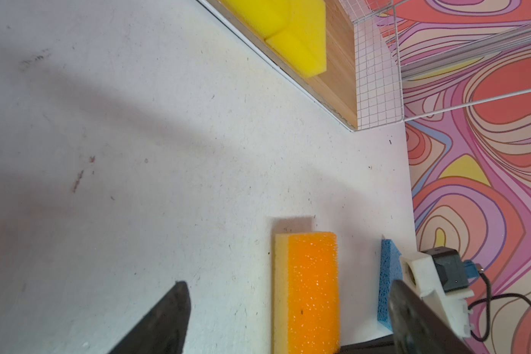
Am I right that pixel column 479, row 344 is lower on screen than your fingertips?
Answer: Yes.
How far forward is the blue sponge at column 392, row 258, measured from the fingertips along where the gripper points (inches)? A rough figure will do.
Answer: Along where the gripper points, the separation between its tips and the blue sponge at column 392, row 258 is 10 in.
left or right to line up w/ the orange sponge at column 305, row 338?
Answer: With respect to the fingers, the orange sponge at column 305, row 338 is located on the right.
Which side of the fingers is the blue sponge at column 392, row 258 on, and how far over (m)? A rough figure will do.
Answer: The arm's lateral step to align the jaws with the blue sponge at column 392, row 258 is 0.18 m right.
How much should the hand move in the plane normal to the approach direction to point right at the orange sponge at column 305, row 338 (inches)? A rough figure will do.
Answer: To line the gripper up with the orange sponge at column 305, row 338 in its own frame, it should move 1 in right and 5 in down.
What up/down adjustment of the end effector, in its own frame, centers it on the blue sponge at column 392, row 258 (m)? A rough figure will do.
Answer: The up/down offset of the blue sponge at column 392, row 258 from the tool axis, in the gripper frame, is 0.26 m down.
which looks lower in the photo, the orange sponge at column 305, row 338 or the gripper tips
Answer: In the photo, the orange sponge at column 305, row 338 appears lower than the gripper tips.
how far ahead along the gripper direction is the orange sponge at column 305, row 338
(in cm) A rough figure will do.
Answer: The gripper's remaining advance to be level with the orange sponge at column 305, row 338 is 6 cm.
